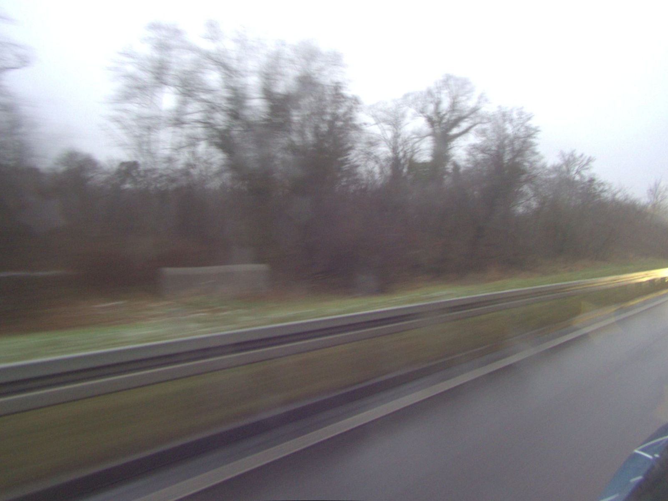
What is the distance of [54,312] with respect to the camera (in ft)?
41.7

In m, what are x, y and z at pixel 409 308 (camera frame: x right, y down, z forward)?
(1.38, 1.02, 7.71)

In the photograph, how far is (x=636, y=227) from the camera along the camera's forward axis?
4586 cm

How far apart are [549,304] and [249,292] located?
426 inches

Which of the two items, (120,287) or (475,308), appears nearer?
(475,308)

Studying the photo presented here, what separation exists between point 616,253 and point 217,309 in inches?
1940

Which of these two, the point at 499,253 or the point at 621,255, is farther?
the point at 621,255

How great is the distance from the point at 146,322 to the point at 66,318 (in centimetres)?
241

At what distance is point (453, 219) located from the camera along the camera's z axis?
88.1 feet

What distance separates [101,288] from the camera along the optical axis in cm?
1551

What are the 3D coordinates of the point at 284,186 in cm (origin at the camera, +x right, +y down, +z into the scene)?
(-229, -281, 1873)

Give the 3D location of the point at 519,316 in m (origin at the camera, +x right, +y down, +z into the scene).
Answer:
(3.47, 1.19, 7.98)

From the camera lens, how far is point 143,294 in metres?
16.1

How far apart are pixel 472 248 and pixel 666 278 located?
10.3 m

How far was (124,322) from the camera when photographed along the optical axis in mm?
11599

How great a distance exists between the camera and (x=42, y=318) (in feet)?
37.2

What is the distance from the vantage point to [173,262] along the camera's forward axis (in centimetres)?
1722

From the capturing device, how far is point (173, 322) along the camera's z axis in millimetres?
11923

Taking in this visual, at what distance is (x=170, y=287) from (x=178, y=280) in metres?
0.55

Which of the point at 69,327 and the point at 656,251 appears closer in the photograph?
the point at 69,327

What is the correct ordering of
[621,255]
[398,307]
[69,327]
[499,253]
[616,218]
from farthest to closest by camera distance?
[621,255] > [616,218] > [499,253] > [69,327] > [398,307]

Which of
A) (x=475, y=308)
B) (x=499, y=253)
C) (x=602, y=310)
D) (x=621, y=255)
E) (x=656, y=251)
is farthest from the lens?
(x=656, y=251)

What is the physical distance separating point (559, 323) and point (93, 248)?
1605cm
